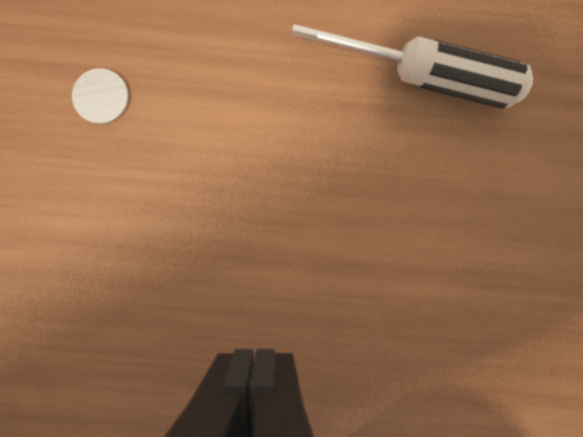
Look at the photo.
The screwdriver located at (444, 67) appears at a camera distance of 12.4 cm.
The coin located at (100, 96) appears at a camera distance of 13.6 cm.
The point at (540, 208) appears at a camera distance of 14.0 cm.
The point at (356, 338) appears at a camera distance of 13.7 cm.
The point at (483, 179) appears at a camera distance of 13.9 cm.
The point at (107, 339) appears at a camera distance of 13.6 cm.
